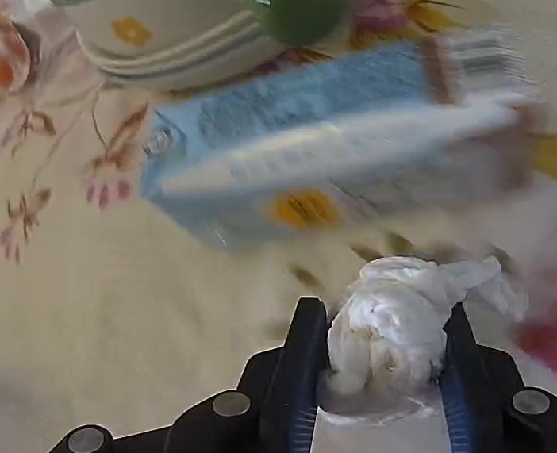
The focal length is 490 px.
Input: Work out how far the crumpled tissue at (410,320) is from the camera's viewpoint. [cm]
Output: Measured from the camera, the crumpled tissue at (410,320) is 9.8 centimeters away.
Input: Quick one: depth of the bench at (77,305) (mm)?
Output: The camera is separated from the bench at (77,305) by 203 millimeters.
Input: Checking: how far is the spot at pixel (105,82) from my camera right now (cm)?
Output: From where the picture was taken, the spot at pixel (105,82) is about 25.8 centimeters away.
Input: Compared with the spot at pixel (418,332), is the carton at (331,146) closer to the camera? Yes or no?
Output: no
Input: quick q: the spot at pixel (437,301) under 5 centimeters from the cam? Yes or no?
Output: no
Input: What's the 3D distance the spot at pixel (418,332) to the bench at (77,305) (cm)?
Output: The direct distance between the spot at pixel (418,332) and the bench at (77,305) works out to 16.0 centimeters.
